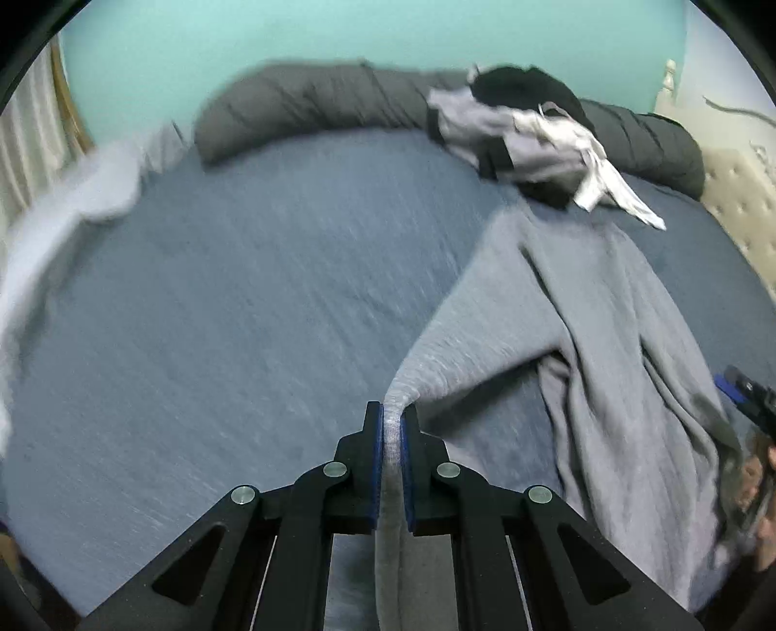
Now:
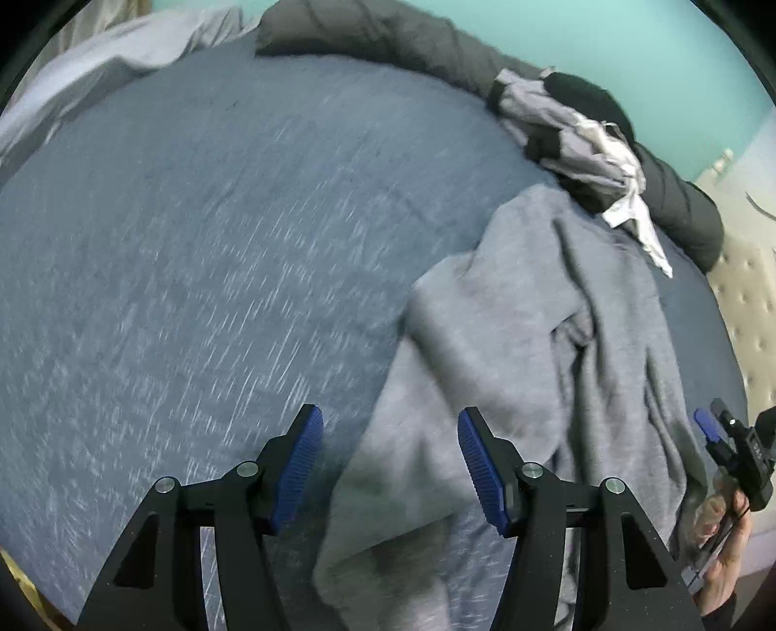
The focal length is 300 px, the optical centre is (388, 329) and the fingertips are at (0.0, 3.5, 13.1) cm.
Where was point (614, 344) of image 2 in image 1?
[598, 361]
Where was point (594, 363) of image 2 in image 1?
[582, 391]
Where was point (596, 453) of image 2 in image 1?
[593, 477]
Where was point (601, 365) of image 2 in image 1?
[588, 390]
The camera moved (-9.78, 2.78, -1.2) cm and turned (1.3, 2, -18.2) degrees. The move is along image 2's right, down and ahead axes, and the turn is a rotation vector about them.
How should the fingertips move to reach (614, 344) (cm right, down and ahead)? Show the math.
Same point in image 1: (598, 361)
Lens distortion: too large to triangulate
Depth by eye ≈ 22.9 cm
Right of the camera ≈ 21.8 cm
Down from the camera ≈ 1.4 cm
From the fingertips = (right, down, depth) − fingertips = (21.8, 1.4, 22.9) − (0.0, 3.5, 13.1) = (21.8, -2.1, 9.8) cm
Between the fingers? no
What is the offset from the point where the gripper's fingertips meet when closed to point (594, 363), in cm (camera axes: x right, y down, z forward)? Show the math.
Same point in image 1: (582, 391)
Lens distortion: too large to triangulate
Depth by eye ≈ 22.7 cm
Right of the camera ≈ 19.0 cm
Down from the camera ≈ 3.1 cm
From the fingertips = (right, down, depth) − fingertips = (19.0, 3.1, 22.7) − (0.0, 3.5, 13.1) = (19.0, -0.4, 9.6) cm
Between the fingers? no
